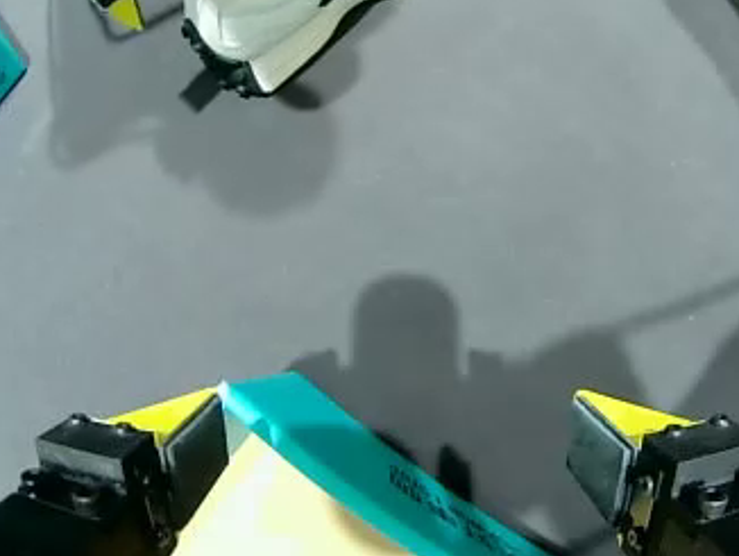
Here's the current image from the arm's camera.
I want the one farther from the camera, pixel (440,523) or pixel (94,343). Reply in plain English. Ranking pixel (440,523) and pixel (94,343) by depth, the farther comes out as pixel (94,343).
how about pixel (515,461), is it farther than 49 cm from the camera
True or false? false
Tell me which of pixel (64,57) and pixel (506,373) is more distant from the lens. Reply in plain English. Seen from the camera, of pixel (64,57) and pixel (506,373) the further one is pixel (64,57).
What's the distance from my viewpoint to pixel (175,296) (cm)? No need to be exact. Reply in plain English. The picture puts pixel (175,296) at a depth of 33 cm.
